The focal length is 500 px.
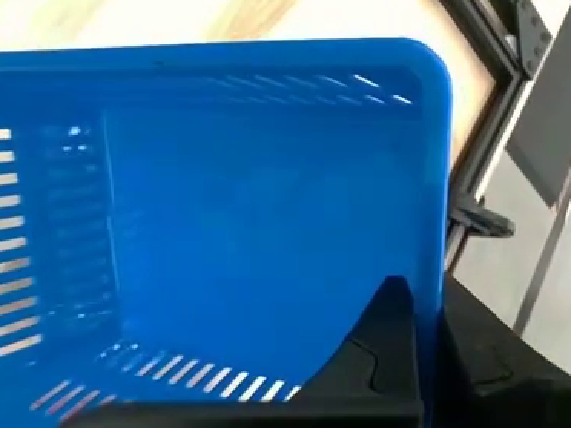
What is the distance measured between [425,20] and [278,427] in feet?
1.603

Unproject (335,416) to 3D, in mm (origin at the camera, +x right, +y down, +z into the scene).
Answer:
(3, 14, 33)

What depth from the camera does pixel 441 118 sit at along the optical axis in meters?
0.080

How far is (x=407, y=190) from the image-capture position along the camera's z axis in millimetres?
149

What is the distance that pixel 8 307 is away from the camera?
19.1cm

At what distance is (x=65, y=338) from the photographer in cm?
20.5

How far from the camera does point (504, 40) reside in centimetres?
46.5

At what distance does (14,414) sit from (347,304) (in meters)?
0.119

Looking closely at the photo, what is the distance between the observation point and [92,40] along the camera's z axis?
0.314m

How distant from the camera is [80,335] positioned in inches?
8.22

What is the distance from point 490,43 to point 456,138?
101 millimetres

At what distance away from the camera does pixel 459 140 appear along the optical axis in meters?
0.472

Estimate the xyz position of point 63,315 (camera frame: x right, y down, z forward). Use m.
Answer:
(-0.084, 0.039, 0.204)

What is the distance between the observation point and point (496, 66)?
1.589 feet

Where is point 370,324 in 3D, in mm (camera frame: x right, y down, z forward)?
(14, 17, 77)
